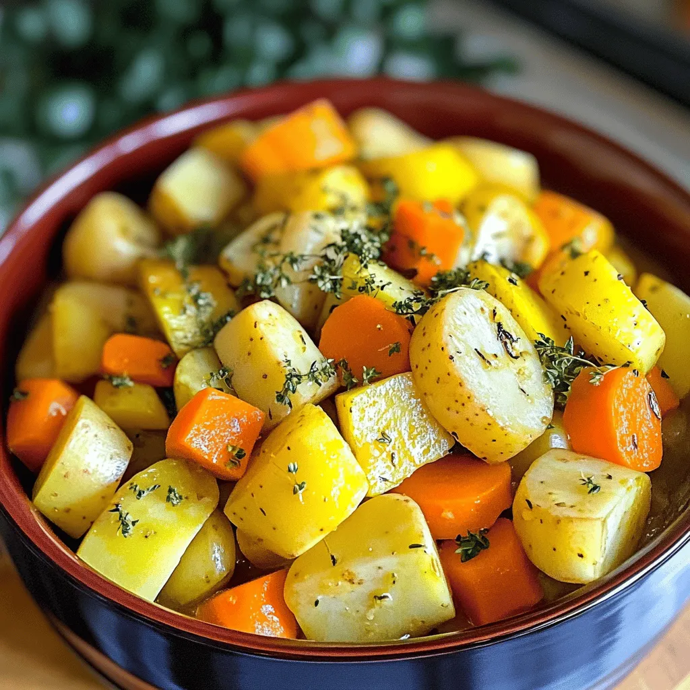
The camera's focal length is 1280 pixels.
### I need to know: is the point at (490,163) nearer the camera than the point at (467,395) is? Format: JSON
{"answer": false}

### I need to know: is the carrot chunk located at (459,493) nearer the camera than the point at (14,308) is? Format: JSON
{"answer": true}

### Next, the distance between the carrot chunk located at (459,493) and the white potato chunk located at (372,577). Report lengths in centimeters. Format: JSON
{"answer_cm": 3}

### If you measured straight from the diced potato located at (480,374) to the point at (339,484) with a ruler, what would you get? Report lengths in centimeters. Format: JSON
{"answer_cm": 4}

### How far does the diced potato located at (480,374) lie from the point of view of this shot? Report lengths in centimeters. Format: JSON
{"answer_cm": 30}

